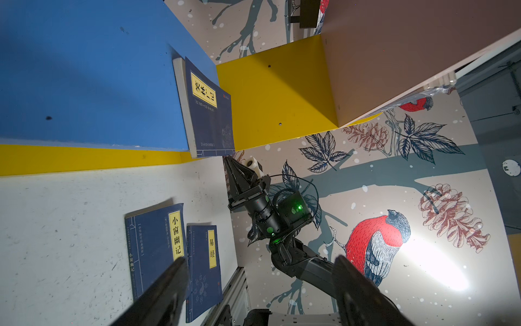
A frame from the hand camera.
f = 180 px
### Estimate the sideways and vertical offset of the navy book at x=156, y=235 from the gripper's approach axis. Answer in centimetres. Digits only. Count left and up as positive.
(18.8, -18.4)

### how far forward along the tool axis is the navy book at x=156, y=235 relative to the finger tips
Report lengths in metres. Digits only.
0.185

